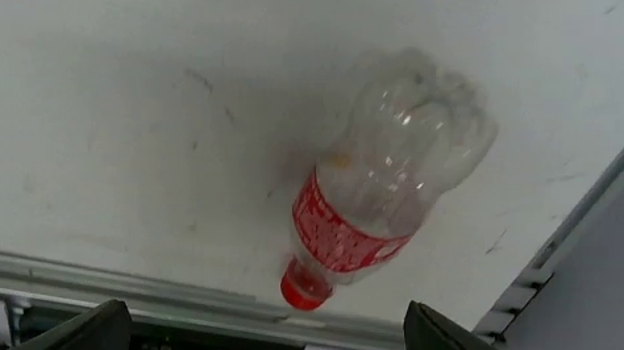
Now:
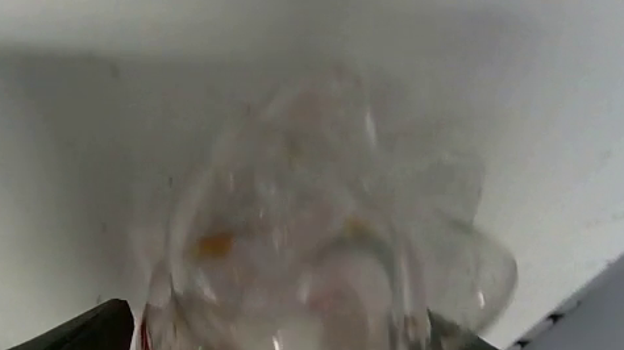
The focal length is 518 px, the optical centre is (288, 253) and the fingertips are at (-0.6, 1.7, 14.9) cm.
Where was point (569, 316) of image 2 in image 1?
[546, 289]
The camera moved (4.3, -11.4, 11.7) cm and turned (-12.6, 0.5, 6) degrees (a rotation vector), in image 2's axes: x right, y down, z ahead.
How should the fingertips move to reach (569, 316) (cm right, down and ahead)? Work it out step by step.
In image 1: (546, 289)
Lens distortion: small
With the camera's turn undone = (546, 289) rotated by (12.6, -0.5, -6) degrees = (540, 147)
Disparity in y = 147 - 316 = -169 px
Pixels from centre = 147 - 253 = -106 px
Depth = (focal length * move down - pixels from centre * move ahead) / disparity = (518 * (-11.4) - (-106) * 11.7) / (-169) = (-5905.2 - (-1240.2)) / (-169) = -4665 / (-169) = 27.6 cm
Right of the camera = (x - centre x) * depth / focal length = (569 - 288) * 27.6 / 518 = 15.0 cm
Down from the camera = (y - centre y) * depth / focal length = (316 - 253) * 27.6 / 518 = 3.4 cm
Offset = (right, down, depth) - fingertips = (15.0, 3.4, 27.6) - (-0.6, 1.7, 14.9) = (15.6, 1.7, 12.7) cm
Between the fingers? no
